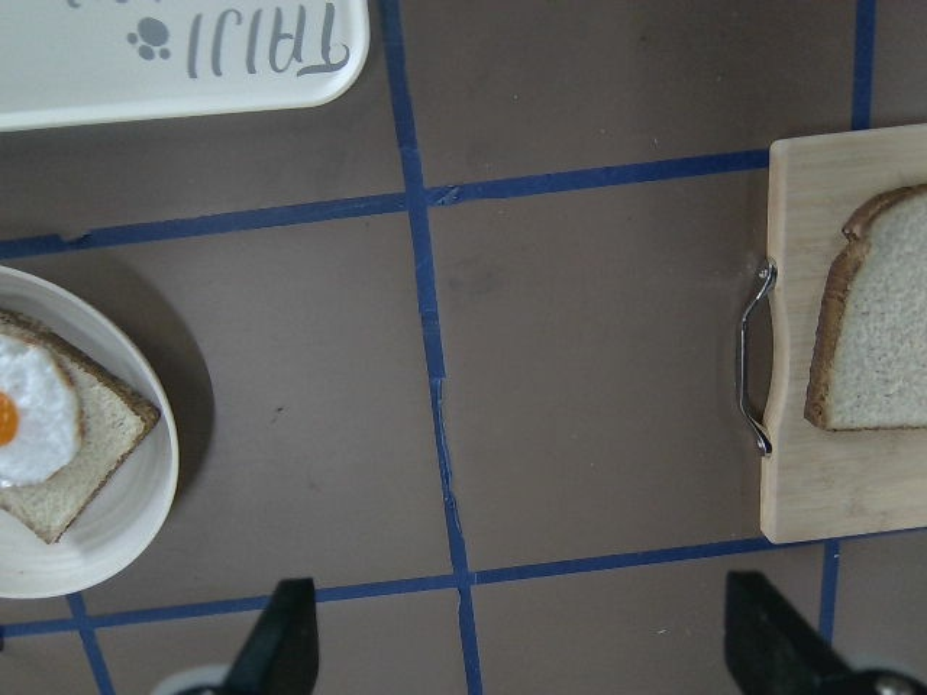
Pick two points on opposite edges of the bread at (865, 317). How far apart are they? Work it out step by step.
Physical size: about 12.4 cm
Endpoints: (865, 203), (865, 429)
Size in pixels = 429 - 203 = 226 px
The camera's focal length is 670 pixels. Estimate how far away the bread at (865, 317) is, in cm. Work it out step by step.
Distance = focal length * physical size / size in pixels = 670 * 12.4 / 226 = 36.8 cm
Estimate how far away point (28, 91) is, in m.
0.335
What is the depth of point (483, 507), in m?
0.415
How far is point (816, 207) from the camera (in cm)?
35.0
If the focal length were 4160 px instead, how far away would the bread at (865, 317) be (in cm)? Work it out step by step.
Distance = focal length * physical size / size in pixels = 4160 * 12.4 / 226 = 228.2 cm
